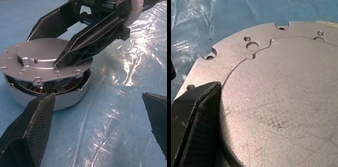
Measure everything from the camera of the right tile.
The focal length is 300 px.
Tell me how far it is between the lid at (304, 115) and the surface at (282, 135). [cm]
Around 1.0 cm
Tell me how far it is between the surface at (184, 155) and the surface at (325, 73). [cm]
Around 5.6 cm
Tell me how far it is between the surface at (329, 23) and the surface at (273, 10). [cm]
Around 4.1 cm
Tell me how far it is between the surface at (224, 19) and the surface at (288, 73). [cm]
Around 12.0 cm
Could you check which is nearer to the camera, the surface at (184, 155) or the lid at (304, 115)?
The surface at (184, 155)
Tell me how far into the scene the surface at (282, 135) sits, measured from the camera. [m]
Around 0.089 m
